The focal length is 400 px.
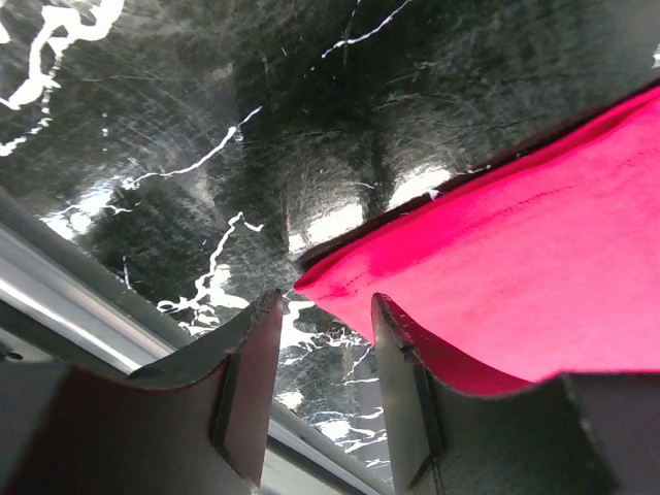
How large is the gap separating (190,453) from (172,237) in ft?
0.327

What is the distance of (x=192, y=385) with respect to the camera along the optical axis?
2.51 inches

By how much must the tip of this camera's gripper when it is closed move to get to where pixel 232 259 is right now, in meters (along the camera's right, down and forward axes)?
(-0.036, -0.016, 0.005)

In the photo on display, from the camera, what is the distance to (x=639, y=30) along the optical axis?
103 millimetres

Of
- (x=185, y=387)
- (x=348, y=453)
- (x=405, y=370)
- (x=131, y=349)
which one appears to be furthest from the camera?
(x=348, y=453)

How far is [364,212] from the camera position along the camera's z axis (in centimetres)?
14.1

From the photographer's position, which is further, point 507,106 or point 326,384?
point 326,384

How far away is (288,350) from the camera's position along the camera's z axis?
19.5cm

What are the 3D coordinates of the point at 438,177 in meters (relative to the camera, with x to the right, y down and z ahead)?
(0.035, -0.024, 0.131)

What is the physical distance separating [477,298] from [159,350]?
0.533ft

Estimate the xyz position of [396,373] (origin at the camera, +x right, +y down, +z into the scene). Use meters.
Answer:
(0.016, 0.031, 0.102)

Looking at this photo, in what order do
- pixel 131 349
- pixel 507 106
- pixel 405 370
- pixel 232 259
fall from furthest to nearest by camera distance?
1. pixel 131 349
2. pixel 232 259
3. pixel 507 106
4. pixel 405 370

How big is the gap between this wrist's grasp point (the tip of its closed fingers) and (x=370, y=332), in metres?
0.045

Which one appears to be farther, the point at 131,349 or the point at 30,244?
the point at 131,349

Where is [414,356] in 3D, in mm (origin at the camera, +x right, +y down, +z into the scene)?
(18, 23, 89)

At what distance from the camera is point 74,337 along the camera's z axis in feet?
0.623

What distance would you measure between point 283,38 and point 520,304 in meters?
0.143

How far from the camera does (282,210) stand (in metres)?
0.140

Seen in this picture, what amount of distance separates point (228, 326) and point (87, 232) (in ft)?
0.250

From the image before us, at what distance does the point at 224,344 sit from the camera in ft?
0.307

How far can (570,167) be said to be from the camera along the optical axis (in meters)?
0.126

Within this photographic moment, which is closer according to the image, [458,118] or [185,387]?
[185,387]

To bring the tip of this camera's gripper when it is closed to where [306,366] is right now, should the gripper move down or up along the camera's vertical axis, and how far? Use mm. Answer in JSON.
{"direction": "down", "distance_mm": 40}

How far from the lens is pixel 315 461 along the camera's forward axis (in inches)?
11.92

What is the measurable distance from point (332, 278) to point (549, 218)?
0.268 feet

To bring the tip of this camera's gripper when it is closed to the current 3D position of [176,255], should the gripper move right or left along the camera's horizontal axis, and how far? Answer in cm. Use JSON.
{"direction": "left", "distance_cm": 5.7}

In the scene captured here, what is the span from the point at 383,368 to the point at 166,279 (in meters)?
0.093
